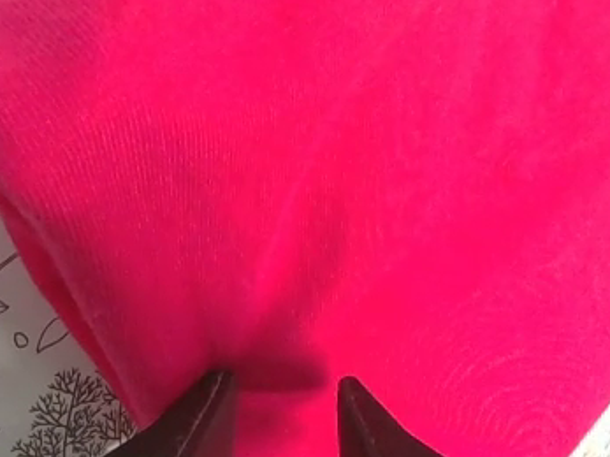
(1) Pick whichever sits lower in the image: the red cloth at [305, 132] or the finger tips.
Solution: The finger tips.
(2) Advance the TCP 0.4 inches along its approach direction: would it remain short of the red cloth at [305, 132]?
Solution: Yes.
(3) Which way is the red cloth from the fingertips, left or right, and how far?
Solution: 0.2 inches to the right.
